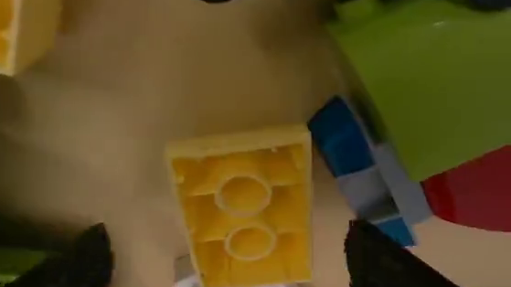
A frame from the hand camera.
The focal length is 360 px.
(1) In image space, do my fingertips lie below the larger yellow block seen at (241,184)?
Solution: Yes.
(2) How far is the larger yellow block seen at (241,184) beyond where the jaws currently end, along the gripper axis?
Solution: 0.2 inches.
